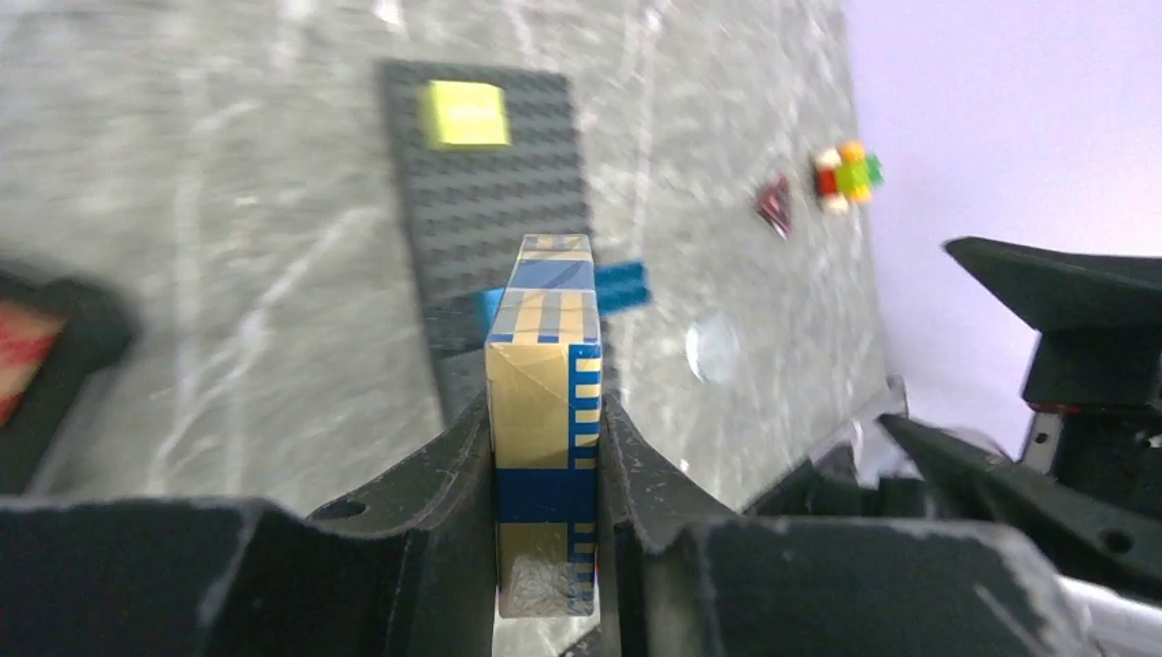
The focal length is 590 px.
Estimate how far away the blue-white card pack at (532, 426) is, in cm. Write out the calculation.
Actual size ≈ 2.1 cm
Edges: (491, 426), (599, 426)
Apparent size = 599 − 491 = 108 px
Distance from the camera = focal length × actual size / apparent size = 590 × 2.1 / 108 = 11.5 cm
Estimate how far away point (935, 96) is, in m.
0.68
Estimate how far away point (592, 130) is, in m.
0.43
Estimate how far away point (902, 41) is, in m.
0.69
